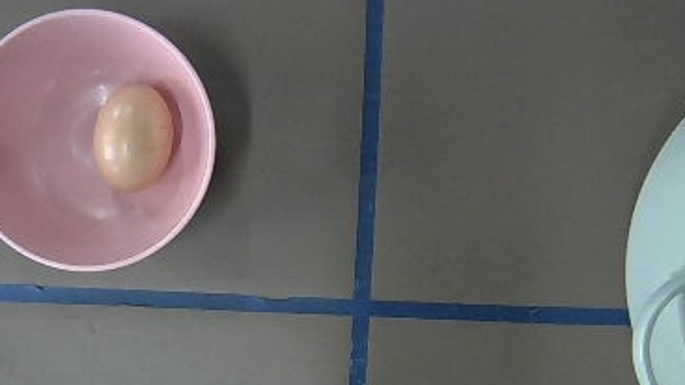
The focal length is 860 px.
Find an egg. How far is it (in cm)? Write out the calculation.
Pixel: (133, 129)
Edges: (133, 85), (133, 191)
Span in the image = 191 - 85 = 106 px
Physical span ≈ 5.7 cm
Distance from the camera = focal length * physical span / span in the image = 860 * 5.7 / 106 = 46.2 cm
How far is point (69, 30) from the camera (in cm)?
44.8
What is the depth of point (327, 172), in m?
0.495
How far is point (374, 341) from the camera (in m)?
0.501
